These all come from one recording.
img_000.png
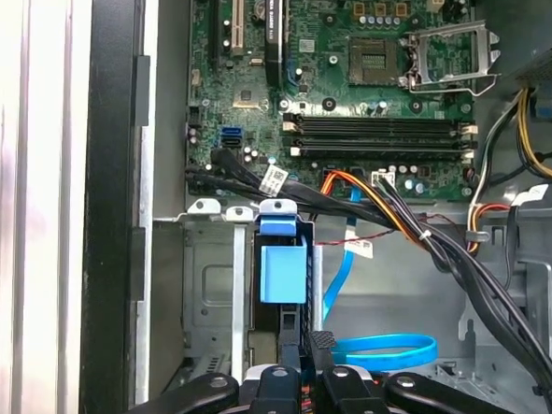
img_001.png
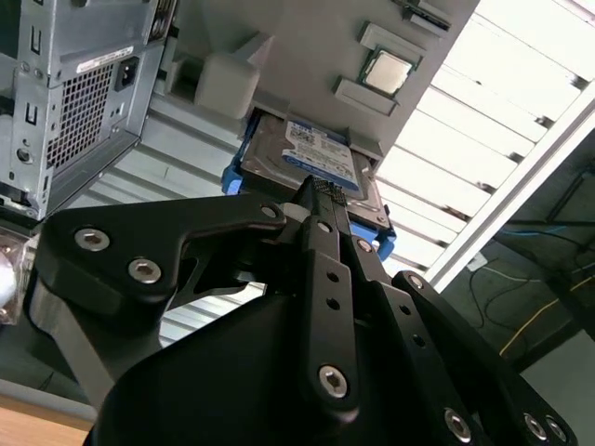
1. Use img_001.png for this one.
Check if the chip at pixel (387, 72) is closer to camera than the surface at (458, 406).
No.
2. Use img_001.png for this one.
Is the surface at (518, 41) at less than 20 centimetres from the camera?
No.
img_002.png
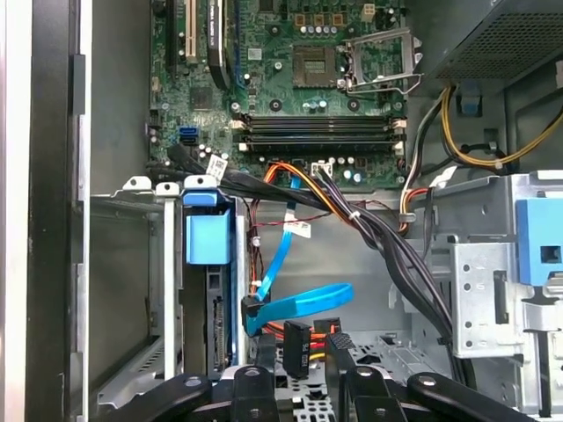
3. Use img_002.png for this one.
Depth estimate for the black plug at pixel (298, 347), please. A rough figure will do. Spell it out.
Sixteen centimetres.
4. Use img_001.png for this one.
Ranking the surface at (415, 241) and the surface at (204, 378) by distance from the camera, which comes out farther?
The surface at (415, 241).
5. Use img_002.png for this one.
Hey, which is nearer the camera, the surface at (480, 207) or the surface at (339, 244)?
The surface at (480, 207).
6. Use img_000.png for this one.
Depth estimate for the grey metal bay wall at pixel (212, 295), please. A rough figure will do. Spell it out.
Thirty-two centimetres.
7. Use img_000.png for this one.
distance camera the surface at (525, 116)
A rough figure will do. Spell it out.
Twenty-nine centimetres.
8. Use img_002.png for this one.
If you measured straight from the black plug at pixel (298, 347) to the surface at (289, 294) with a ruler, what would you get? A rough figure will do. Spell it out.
Eighteen centimetres.
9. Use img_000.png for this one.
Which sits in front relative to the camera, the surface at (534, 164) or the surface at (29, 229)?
The surface at (534, 164).
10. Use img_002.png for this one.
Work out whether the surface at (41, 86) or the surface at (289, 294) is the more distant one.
The surface at (289, 294).
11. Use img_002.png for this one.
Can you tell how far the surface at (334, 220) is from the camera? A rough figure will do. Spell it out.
Thirty-five centimetres.
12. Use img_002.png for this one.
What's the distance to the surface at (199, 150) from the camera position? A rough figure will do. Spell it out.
Thirty-three centimetres.
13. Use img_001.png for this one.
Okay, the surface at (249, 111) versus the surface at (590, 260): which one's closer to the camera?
The surface at (249, 111).
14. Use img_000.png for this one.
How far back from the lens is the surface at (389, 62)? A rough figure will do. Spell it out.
Thirty-two centimetres.
